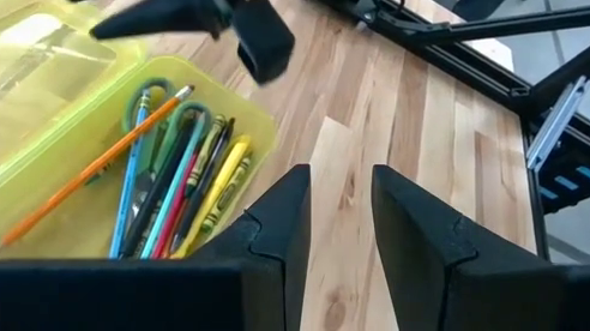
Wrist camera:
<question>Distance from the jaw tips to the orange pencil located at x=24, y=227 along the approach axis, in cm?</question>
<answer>13.0 centimetres</answer>
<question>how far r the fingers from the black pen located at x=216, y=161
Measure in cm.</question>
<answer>26.5 centimetres</answer>
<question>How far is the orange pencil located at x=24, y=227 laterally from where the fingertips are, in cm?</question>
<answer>left 21.2 centimetres</answer>
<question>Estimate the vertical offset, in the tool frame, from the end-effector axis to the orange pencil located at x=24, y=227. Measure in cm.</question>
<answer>down 10.9 centimetres</answer>
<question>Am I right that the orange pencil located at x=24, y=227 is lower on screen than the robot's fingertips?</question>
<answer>yes</answer>
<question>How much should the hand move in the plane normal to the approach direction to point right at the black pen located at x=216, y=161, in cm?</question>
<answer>left 9.8 centimetres / down 10.3 centimetres</answer>
